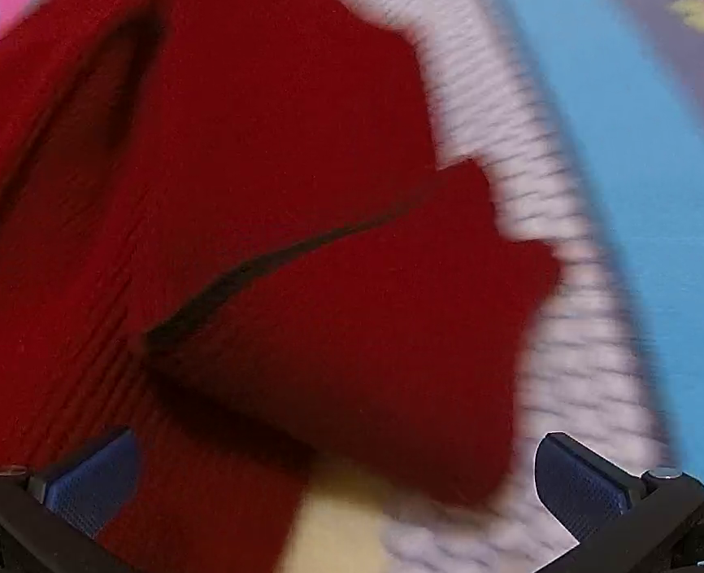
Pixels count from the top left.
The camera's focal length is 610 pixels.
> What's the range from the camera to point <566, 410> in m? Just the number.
0.210
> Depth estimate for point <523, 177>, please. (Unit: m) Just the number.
0.282
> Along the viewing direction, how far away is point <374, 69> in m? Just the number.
0.306
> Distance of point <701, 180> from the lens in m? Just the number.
0.273
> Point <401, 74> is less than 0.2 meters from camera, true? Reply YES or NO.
NO
